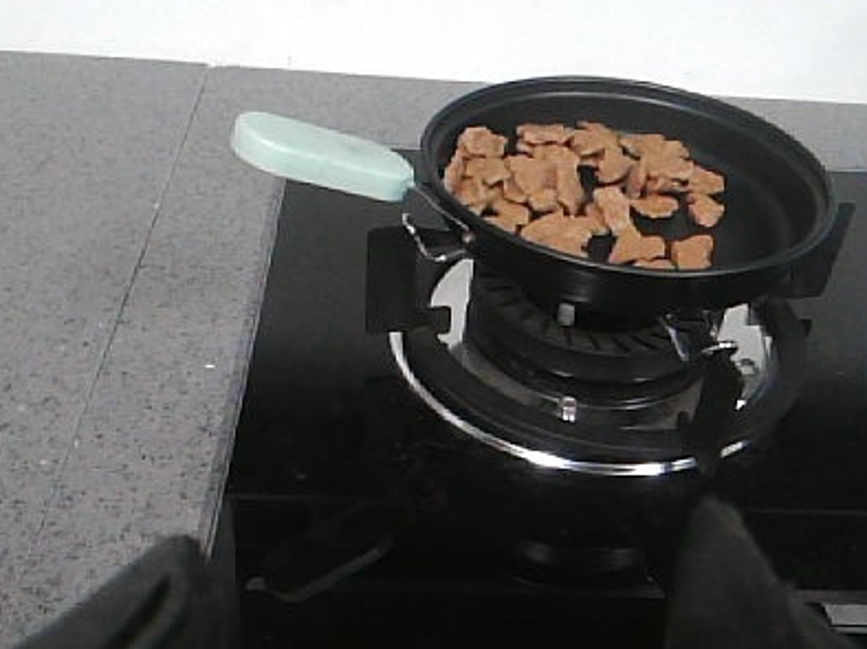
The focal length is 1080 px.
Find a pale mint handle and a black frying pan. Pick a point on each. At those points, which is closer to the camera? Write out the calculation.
Pale mint handle: at (300, 150), depth ≈ 35.3 cm
Black frying pan: at (780, 199), depth ≈ 45.2 cm
Compare the depths: 35.3 < 45.2
Closer to the camera: pale mint handle
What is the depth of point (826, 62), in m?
0.70
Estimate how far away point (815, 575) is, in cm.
38.8
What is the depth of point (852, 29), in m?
0.69
